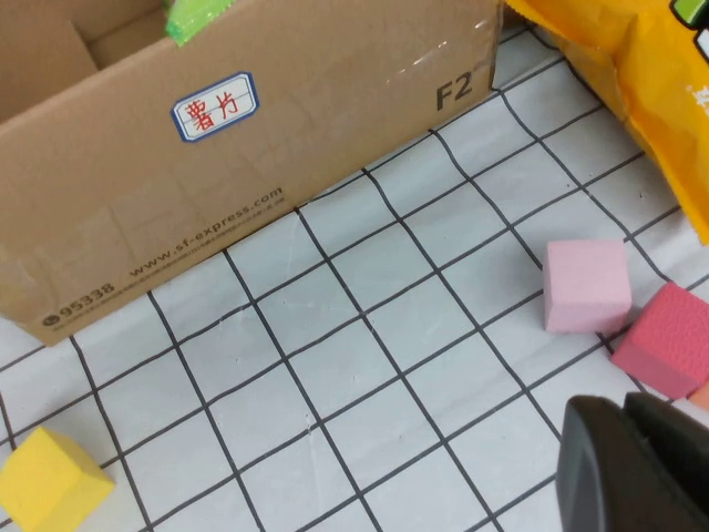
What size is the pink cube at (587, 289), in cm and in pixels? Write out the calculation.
Physical span ≈ 4.8 cm
Endpoints: (587, 239), (587, 333)
Span in the image = 333 - 239 = 94 px
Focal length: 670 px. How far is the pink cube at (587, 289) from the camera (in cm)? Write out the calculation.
Distance from the camera = focal length * physical span / span in the image = 670 * 4.8 / 94 = 34.2 cm
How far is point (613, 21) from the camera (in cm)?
35.6
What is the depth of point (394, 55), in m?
0.345
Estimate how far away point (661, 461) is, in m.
0.091
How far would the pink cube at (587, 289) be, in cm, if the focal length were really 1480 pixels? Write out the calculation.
Distance from the camera = focal length * physical span / span in the image = 1480 * 4.8 / 94 = 75.6 cm
